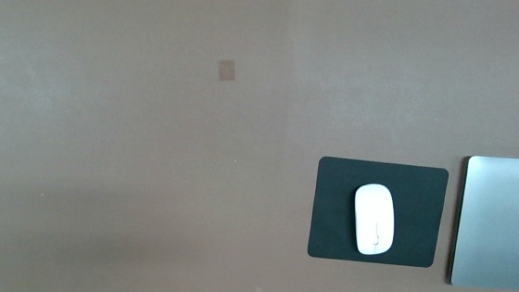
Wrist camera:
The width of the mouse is 5.8cm.
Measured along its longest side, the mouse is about 11.0cm.
